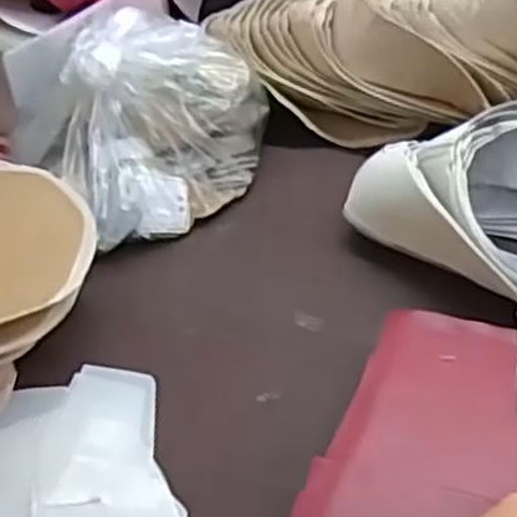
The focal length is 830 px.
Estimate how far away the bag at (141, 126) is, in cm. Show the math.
Endpoints: (78, 22), (243, 195)
Actual size: about 18.9 cm
Size in the image = sqrt((243 - 78)^2 + (195 - 22)^2) = 239 px
Depth = focal length * actual size / size in the image = 830 * 18.9 / 239 = 65.6 cm
